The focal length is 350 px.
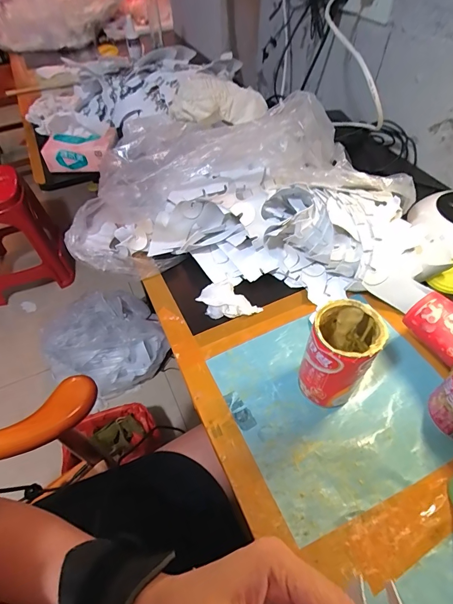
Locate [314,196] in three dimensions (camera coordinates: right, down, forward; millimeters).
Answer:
(117, -141, 461)

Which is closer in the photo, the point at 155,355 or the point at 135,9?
the point at 135,9

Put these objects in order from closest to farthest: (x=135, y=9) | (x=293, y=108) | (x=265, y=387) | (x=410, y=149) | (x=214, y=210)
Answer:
(x=265, y=387) < (x=293, y=108) < (x=214, y=210) < (x=410, y=149) < (x=135, y=9)

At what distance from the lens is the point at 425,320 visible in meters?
0.381

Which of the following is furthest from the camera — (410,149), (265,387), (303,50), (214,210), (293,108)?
(303,50)

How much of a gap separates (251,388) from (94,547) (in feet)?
0.721

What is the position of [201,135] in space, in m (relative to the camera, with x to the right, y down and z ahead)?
(-0.032, -0.209, 0.434)

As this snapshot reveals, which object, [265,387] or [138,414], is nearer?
[265,387]

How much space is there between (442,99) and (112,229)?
0.595m

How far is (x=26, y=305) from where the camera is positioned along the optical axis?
1.364 meters

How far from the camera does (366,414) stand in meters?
0.394

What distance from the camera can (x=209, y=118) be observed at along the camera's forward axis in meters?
0.578

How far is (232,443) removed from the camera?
378mm

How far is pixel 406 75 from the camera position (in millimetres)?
615

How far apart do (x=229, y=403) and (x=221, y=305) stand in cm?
13.3

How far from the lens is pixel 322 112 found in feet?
1.604

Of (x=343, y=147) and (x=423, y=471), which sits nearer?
(x=423, y=471)

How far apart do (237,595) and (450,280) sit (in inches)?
19.07

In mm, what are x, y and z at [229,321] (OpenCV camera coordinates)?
(5, 27, 481)

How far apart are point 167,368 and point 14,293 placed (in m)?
0.690

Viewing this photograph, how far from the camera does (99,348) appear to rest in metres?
1.149

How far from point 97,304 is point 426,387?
3.571 ft

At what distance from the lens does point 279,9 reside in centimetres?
73.0
